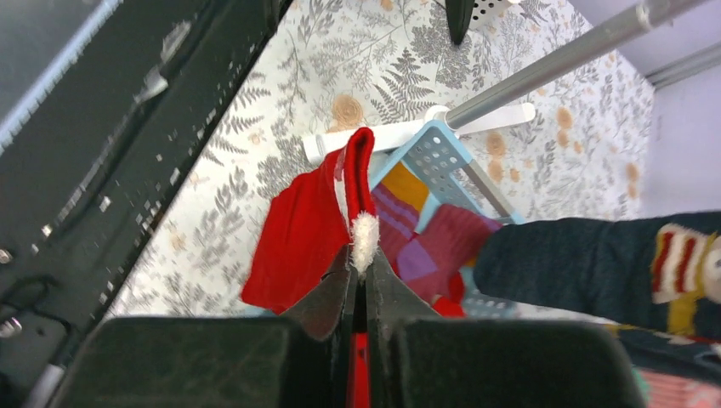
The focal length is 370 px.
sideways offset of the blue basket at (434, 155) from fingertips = 8.0 centimeters to the right.
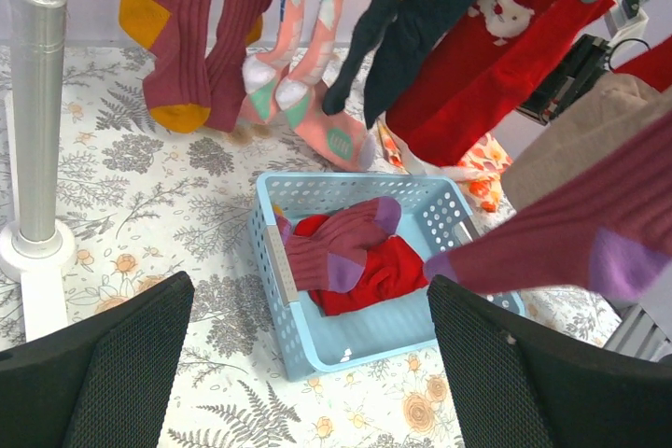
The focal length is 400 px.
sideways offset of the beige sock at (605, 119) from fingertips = 22.6 centimeters to the right.
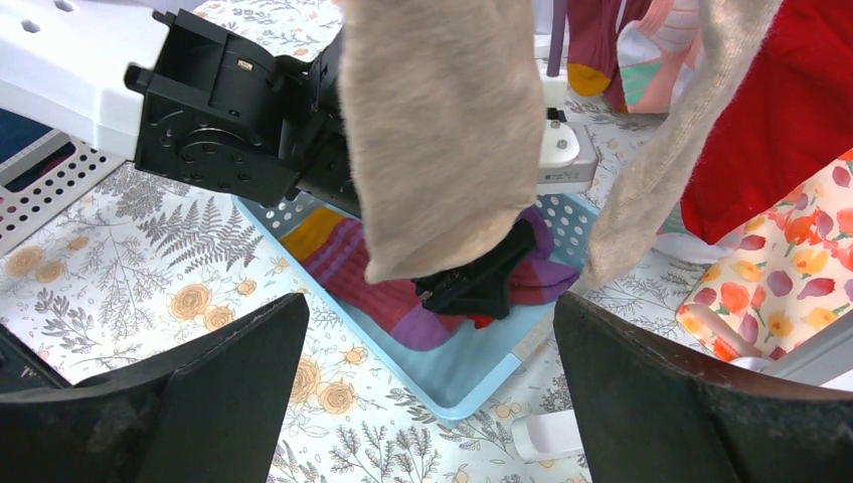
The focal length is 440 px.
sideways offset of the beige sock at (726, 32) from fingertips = 7.0 centimeters to the right.
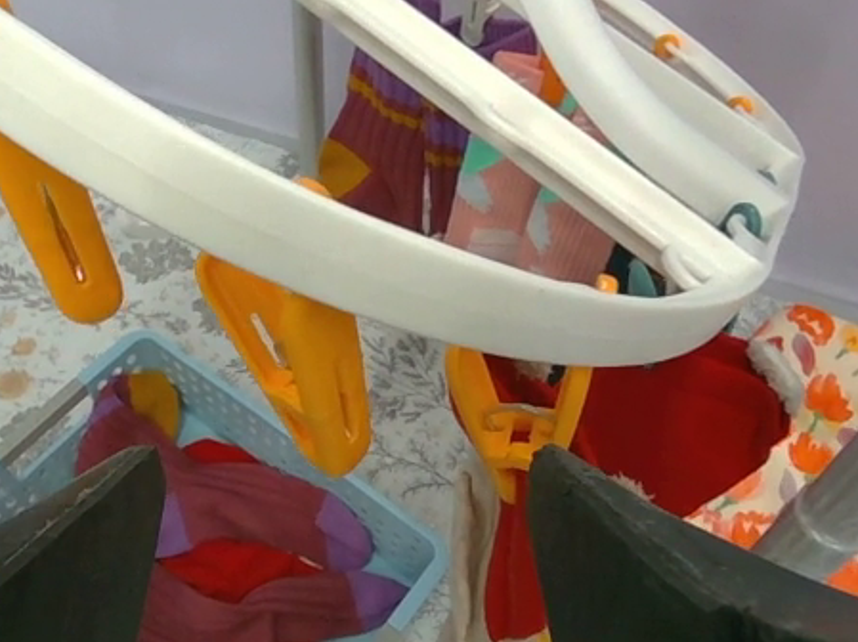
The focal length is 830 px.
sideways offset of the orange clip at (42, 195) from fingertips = 5.9 centimeters to the left.
